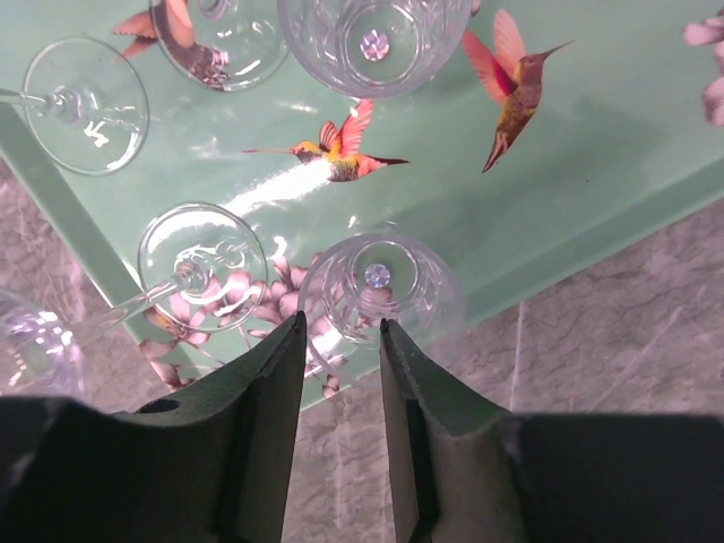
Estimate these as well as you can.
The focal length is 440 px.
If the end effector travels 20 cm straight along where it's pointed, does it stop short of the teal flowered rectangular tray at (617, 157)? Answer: no
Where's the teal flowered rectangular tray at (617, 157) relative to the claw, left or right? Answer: That's right.
